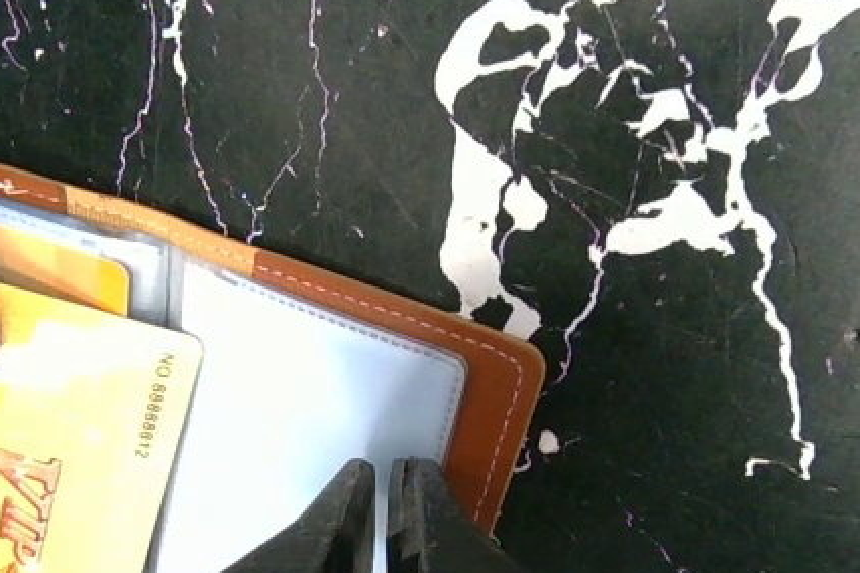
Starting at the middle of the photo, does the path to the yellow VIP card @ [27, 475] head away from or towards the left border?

Towards

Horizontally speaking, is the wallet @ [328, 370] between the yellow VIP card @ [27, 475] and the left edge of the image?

No

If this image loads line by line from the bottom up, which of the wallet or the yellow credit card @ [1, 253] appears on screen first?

The wallet

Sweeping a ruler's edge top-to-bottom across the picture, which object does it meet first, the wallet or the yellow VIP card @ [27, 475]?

The wallet

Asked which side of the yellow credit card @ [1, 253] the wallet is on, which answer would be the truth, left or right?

Right

